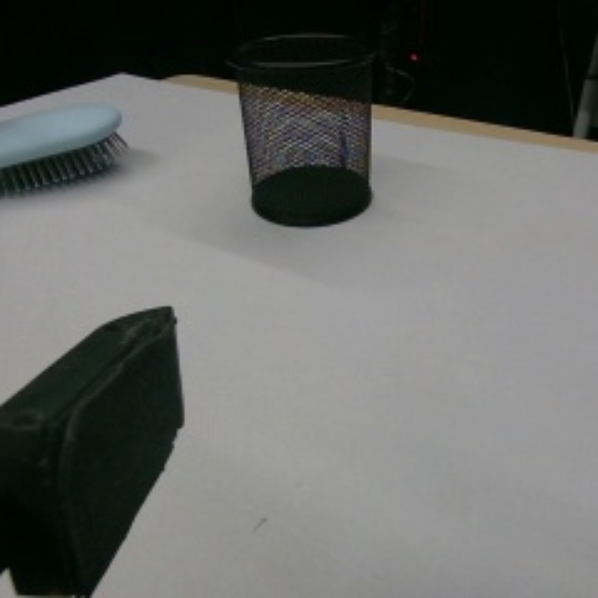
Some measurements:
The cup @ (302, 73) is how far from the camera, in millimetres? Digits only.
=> 288
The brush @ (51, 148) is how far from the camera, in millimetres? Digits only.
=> 385
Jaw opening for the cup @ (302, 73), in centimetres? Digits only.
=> 7.5
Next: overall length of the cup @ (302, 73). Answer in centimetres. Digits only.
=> 11.8
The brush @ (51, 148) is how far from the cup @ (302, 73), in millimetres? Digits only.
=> 214
